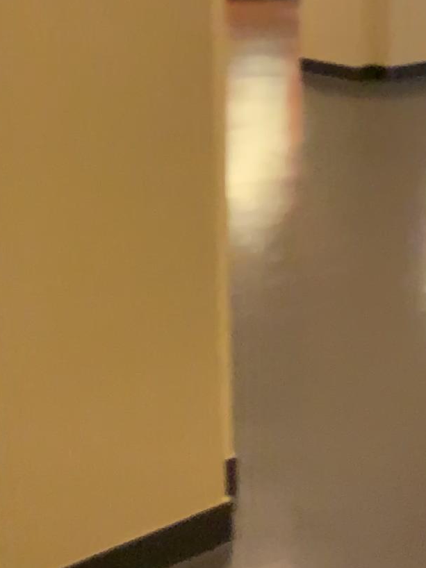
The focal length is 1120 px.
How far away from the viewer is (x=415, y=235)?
4234 mm

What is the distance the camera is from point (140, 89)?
1995 mm

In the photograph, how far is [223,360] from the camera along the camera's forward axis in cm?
231

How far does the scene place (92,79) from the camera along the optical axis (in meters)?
1.93

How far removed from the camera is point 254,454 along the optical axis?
9.11 feet

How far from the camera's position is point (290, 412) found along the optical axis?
9.79 feet

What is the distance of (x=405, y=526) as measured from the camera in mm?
2482

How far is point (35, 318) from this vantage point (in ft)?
6.53

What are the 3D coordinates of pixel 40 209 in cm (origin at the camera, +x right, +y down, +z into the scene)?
(-30, -13, 194)

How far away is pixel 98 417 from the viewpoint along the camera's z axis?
214 cm
